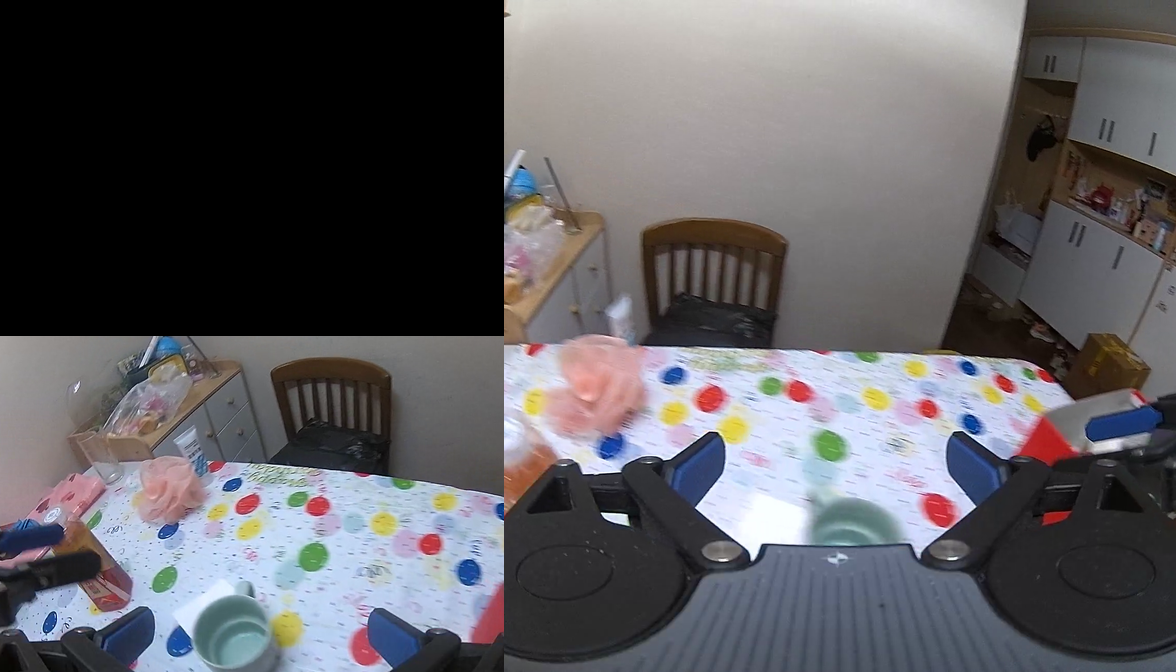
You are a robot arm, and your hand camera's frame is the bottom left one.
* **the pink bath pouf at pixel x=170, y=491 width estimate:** 12.1 cm.
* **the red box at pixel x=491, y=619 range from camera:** 26.7 cm.
